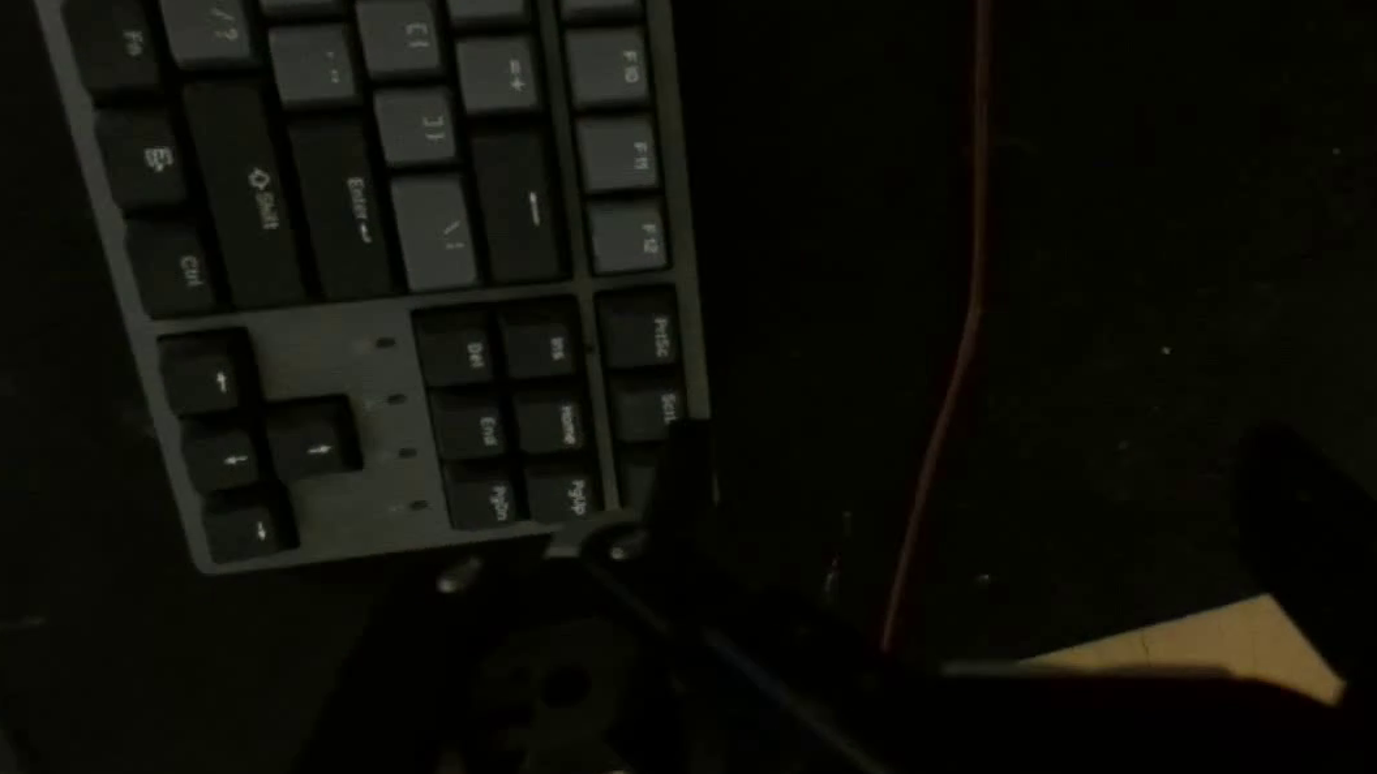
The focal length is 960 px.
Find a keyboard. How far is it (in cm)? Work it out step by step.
Location: (363, 48)
Edges: (98, 225), (684, 166)
Apparent span = √((684 - 98)² + (225 - 166)²) = 589 px
True span ≈ 12.8 cm
Depth = focal length × true span / apparent span = 960 × 12.8 / 589 = 20.9 cm
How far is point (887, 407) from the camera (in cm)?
28.3
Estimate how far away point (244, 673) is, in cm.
26.3
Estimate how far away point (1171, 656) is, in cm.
34.0
